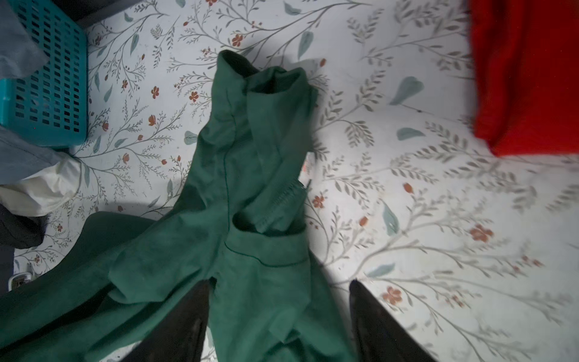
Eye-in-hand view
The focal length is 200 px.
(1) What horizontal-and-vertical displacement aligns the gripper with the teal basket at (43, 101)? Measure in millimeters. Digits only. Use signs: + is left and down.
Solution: 334, -48
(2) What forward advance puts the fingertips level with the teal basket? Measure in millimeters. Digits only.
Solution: 247
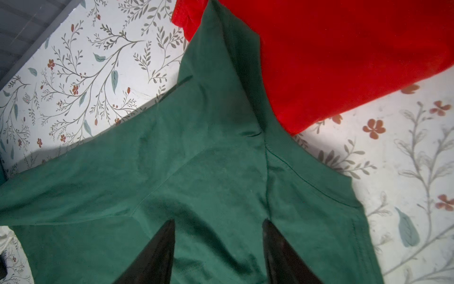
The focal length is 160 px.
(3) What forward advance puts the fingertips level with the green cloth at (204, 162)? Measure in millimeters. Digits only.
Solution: 91
